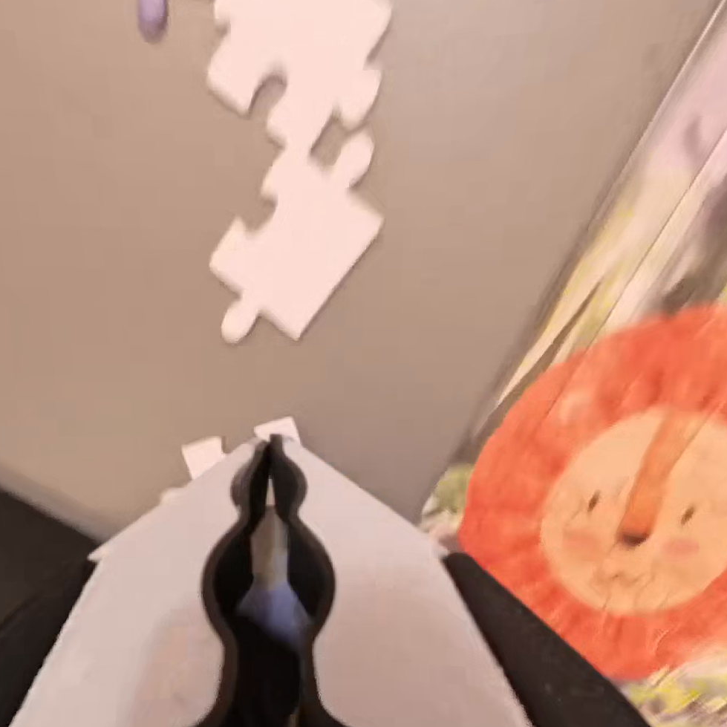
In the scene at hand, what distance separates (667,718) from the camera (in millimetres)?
165

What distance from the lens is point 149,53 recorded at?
0.479ft

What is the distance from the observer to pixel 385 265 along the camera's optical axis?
0.501 ft

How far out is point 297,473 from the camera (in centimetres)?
11.5

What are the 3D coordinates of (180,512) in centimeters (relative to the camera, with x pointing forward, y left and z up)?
(9.9, 3.2, -2.7)

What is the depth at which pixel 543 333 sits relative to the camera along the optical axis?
15.5 centimetres

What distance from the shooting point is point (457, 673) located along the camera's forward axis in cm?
7.1

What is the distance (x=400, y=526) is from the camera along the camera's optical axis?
0.100 m

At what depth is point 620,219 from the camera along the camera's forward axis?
0.504 feet

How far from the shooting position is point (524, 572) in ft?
0.524

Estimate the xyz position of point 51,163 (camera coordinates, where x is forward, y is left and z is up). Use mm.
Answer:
(146, 74, 45)

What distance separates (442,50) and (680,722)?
0.601 feet

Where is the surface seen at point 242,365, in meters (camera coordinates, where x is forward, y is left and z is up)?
(0.153, 0.031, -0.002)
